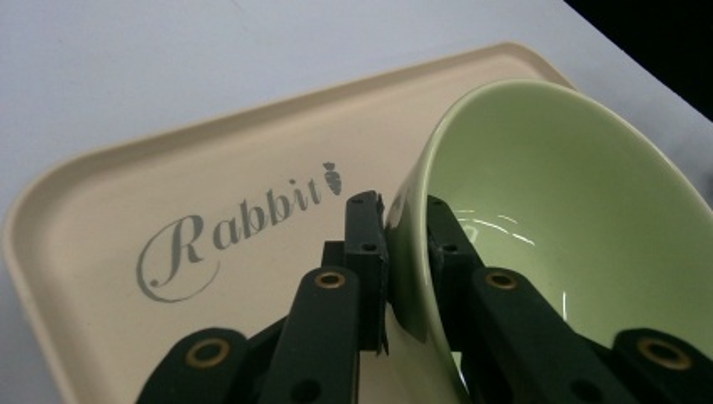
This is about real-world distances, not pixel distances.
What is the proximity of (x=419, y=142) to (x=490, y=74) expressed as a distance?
12.3cm

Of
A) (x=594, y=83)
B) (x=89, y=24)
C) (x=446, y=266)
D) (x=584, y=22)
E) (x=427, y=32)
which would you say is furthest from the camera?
(x=584, y=22)

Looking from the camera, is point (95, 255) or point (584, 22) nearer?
point (95, 255)

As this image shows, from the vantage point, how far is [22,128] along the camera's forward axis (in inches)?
5.89

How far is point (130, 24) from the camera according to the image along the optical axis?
199 mm

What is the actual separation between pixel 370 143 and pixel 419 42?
130 millimetres

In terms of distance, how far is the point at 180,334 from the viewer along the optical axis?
5.11 inches

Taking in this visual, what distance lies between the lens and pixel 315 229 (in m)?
0.170

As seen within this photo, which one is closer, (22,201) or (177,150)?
(22,201)

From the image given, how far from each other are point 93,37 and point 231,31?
0.237 feet

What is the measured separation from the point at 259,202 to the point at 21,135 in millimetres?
99

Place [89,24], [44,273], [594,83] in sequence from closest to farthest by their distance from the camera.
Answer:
[44,273]
[89,24]
[594,83]

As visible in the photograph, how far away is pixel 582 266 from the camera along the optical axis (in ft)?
0.515

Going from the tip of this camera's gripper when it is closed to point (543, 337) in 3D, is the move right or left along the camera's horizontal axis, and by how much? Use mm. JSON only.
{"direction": "right", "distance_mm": 19}

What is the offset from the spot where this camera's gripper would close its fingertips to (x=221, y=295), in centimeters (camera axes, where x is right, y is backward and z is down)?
(-6.2, -2.8, 2.9)

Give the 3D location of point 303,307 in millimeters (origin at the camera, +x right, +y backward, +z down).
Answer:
(-9, -63, 18)

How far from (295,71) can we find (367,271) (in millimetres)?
180

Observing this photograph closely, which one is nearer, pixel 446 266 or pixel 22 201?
pixel 446 266

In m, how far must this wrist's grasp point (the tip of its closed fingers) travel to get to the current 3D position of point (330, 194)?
0.074

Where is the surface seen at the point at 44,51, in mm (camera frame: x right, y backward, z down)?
(-148, -172, -72)

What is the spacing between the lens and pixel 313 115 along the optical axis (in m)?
0.206

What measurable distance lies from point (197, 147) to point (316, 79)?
9.1 centimetres

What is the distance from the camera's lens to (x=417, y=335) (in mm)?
78

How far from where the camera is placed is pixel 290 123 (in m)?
0.197

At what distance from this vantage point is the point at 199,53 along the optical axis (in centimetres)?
20.6

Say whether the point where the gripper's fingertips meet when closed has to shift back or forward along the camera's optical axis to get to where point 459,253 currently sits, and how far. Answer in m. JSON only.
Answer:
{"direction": "back", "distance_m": 0.040}

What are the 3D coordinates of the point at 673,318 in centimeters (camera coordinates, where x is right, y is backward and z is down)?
(10.5, -12.0, 3.9)
